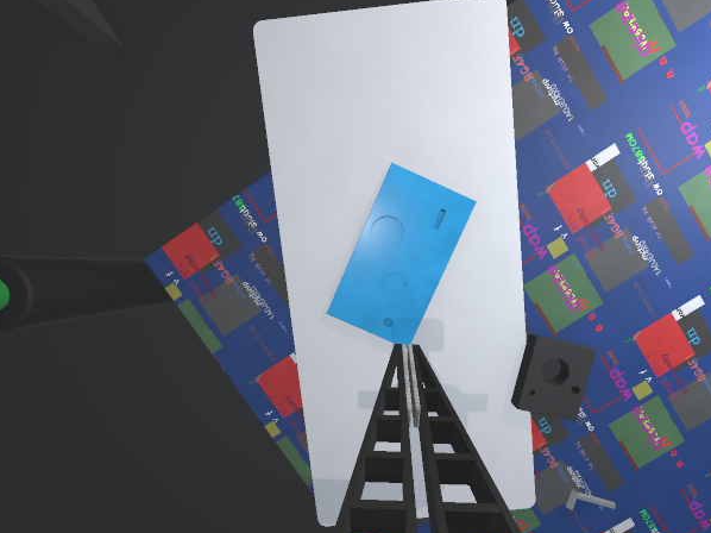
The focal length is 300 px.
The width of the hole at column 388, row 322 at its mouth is 1.2 cm.
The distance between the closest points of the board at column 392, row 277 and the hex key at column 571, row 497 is 28.2 cm.
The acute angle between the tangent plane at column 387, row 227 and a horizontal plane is 0 deg.
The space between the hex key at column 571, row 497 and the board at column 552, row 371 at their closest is 10.1 cm.
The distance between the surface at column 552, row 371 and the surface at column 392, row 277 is 22.9 cm.
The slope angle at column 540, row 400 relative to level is 1 deg.
